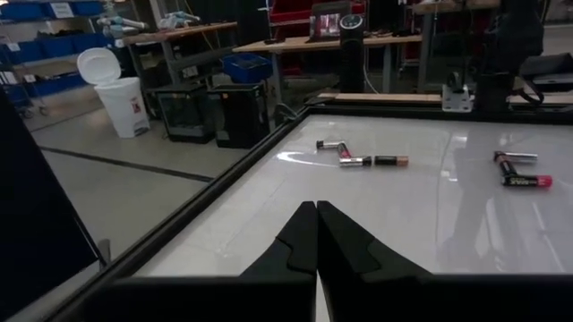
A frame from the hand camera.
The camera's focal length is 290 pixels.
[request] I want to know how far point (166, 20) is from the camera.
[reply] Approximately 363.0 centimetres.
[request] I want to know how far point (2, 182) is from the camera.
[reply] Approximately 111.7 centimetres.
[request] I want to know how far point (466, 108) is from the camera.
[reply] Approximately 56.4 centimetres.
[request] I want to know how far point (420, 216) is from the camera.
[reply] Approximately 33.2 centimetres.
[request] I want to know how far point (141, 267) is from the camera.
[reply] Approximately 31.2 centimetres.
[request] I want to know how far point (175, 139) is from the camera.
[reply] Approximately 305.6 centimetres.
